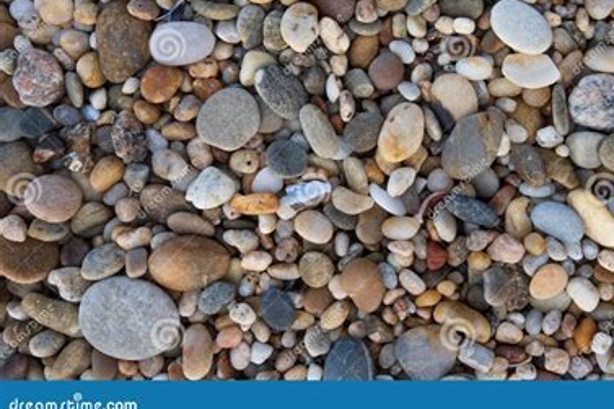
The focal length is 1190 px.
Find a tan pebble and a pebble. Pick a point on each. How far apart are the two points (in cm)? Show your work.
Tan pebble: pixel (596, 219), depth ≈ 63.8 cm
Pebble: pixel (129, 318), depth ≈ 63.7 cm
Gap across the image ≈ 25.6 cm
Depth gap = 63.8 − 63.7 = 0.1 cm
Distance = √(gap across the image² + depth gap²) = √(25.6² + 0.1²) = 25.6 cm
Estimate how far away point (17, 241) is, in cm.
64.0
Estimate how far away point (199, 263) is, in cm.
63.7
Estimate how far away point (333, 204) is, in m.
0.642
